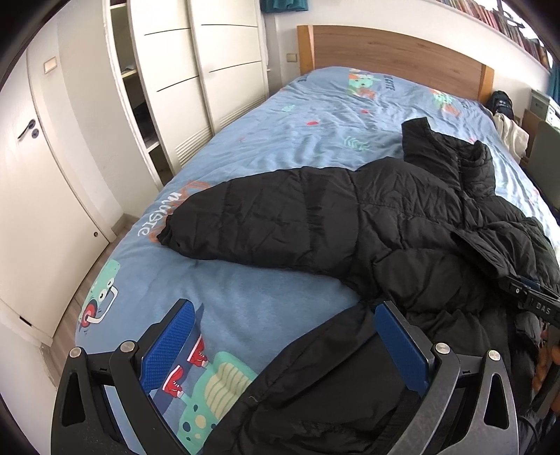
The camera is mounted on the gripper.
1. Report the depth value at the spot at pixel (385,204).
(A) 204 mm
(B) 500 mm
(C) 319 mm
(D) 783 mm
(C)
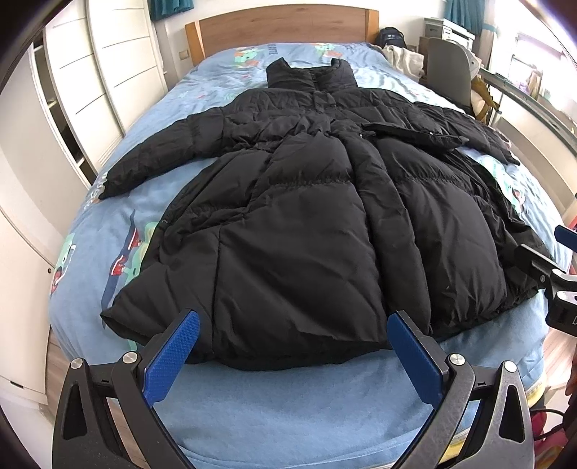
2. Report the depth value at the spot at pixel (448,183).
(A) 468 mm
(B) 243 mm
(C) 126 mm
(B)
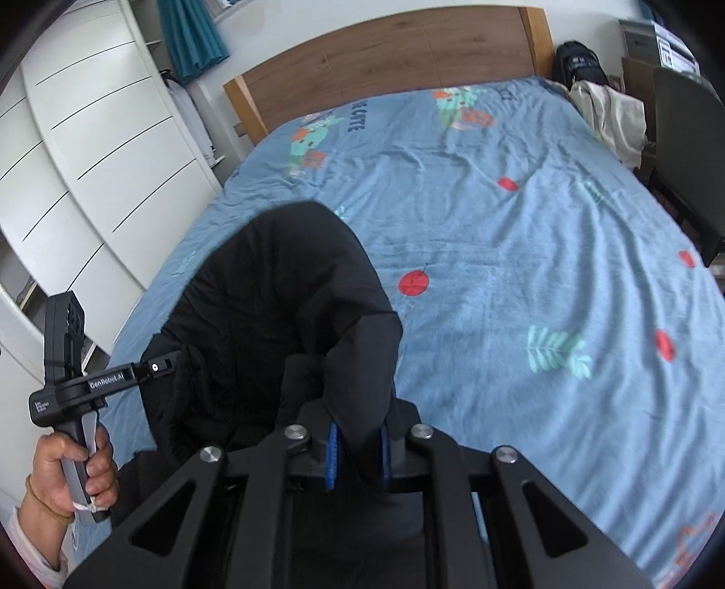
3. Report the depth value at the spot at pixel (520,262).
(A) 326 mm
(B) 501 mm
(A)
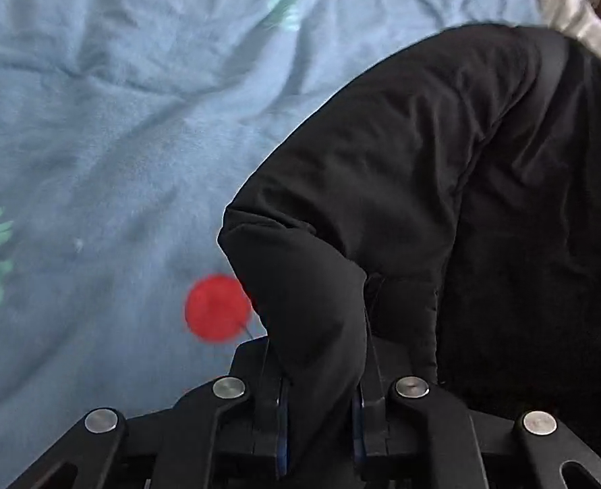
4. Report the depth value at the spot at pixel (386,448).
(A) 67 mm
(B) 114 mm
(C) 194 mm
(A)
